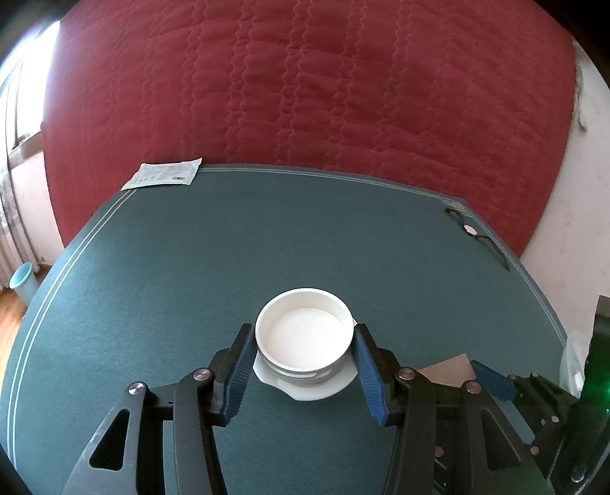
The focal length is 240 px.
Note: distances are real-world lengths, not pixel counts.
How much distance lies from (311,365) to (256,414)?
0.202ft

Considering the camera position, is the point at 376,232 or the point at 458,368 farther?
the point at 376,232

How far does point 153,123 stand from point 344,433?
22.09 inches

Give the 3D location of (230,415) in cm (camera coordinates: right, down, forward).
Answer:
(-2.6, 5.1, 6.7)

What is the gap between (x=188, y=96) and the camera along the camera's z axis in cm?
31.7

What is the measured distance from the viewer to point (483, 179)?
465 millimetres

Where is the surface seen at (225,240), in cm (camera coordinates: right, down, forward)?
(-8.8, -3.0, 24.6)

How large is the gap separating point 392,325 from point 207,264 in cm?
18.1

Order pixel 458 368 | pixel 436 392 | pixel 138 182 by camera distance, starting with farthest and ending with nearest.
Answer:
pixel 138 182
pixel 458 368
pixel 436 392

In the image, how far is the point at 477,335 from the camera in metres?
0.19

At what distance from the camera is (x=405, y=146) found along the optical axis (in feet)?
1.39

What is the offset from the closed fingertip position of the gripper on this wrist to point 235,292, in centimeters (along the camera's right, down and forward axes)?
(-6.2, -1.4, 6.6)

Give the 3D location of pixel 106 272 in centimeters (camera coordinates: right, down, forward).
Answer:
(-21.1, 0.5, 18.2)

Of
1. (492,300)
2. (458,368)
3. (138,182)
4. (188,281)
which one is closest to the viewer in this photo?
(458,368)

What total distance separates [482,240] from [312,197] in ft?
1.08

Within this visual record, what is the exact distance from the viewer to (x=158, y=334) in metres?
0.15

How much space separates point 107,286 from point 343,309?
222 mm

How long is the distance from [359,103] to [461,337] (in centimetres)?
42.6

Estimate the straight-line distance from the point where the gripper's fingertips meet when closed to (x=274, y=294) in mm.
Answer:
78

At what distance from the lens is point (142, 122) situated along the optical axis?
32.5 cm

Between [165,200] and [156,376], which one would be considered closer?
[156,376]

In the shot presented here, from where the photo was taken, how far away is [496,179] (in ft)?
1.52

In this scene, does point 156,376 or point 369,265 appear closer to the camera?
point 156,376

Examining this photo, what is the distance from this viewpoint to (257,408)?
0.13 meters

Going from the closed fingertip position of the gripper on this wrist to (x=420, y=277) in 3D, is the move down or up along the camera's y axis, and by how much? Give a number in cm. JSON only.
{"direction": "up", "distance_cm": 2.3}

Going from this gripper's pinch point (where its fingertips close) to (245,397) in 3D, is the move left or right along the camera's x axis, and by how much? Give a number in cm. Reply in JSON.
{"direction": "left", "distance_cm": 3.9}

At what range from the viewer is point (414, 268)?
0.26 metres
